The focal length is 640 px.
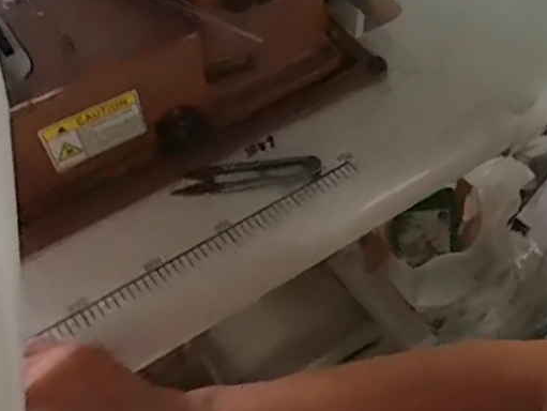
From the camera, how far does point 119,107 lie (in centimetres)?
39.9

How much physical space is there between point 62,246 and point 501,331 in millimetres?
845

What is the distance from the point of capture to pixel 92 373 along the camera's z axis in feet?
1.030

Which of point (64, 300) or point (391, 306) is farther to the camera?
point (391, 306)

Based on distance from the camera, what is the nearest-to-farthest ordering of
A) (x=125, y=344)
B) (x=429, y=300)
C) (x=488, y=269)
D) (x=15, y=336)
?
(x=15, y=336)
(x=125, y=344)
(x=429, y=300)
(x=488, y=269)

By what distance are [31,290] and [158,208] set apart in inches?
3.72

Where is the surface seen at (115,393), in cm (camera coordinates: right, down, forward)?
(-7.7, 9.1, 31.4)

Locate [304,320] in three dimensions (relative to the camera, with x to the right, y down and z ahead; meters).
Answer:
(0.058, 0.214, 1.191)

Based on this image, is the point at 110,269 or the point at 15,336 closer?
the point at 15,336

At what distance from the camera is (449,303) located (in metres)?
1.045

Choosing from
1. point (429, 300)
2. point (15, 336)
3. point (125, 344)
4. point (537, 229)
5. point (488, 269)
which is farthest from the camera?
point (488, 269)

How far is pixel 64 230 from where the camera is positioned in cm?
42.5

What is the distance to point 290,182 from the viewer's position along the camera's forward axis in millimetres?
441

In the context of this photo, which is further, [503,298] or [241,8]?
[503,298]

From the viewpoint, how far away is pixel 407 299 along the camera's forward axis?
107.1cm

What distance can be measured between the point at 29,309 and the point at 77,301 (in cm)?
2.8

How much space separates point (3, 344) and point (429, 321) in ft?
2.869

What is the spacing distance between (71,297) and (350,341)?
2.819ft

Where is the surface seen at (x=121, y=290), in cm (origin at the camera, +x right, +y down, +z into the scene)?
(-9.4, 5.3, 39.9)

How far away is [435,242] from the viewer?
107.8 cm

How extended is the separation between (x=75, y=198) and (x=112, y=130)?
0.056 metres

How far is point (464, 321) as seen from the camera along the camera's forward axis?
3.451ft

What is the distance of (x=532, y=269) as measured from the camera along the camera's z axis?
1137mm
